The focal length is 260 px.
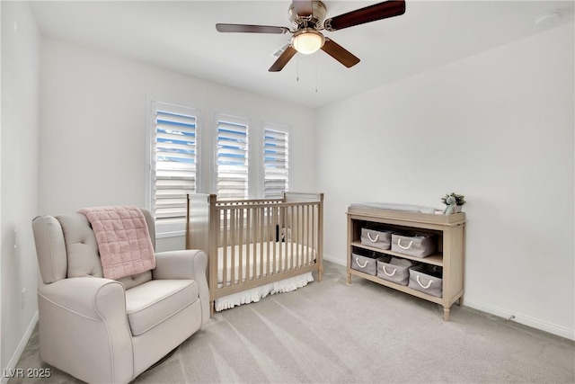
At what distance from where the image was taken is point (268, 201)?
3.15m

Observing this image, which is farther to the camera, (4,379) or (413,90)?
(413,90)

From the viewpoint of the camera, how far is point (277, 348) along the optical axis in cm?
185

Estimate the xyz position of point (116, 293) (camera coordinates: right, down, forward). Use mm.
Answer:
(-931, 552, 1402)

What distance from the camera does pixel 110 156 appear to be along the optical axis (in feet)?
8.47

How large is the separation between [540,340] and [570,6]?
2.45m

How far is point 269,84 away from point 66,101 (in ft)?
6.87

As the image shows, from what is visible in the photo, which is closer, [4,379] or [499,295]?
[4,379]

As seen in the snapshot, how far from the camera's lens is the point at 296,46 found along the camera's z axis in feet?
5.68

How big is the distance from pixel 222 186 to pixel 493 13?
9.86ft

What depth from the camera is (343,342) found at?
193 centimetres

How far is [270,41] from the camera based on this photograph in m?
2.31

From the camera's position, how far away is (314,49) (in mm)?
1739

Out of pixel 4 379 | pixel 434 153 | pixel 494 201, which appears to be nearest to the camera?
pixel 4 379

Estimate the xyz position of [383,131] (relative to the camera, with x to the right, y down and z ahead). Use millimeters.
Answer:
(1238, -779, 3334)

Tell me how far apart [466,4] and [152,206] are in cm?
324

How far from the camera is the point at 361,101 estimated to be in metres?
3.59

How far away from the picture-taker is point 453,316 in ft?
7.72

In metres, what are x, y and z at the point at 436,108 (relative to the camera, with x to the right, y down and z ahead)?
(1.63, -0.91, 2.82)

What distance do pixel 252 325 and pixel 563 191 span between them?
2.73 meters

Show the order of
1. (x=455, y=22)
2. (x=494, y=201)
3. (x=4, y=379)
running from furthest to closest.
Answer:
1. (x=494, y=201)
2. (x=455, y=22)
3. (x=4, y=379)

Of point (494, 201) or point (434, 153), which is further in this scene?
point (434, 153)

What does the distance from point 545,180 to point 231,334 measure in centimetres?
284
